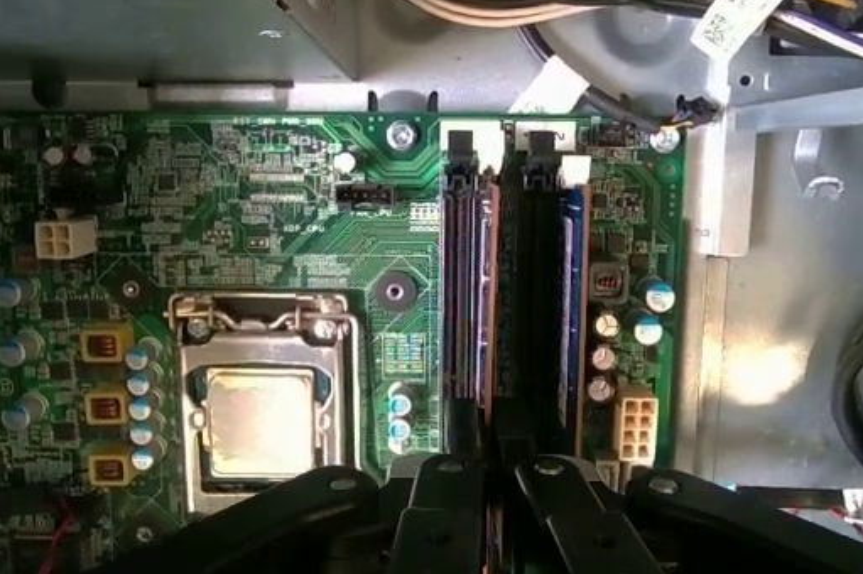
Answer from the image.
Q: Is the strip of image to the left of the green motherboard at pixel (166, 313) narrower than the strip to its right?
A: Yes.
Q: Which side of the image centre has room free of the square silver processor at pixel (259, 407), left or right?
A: Right.
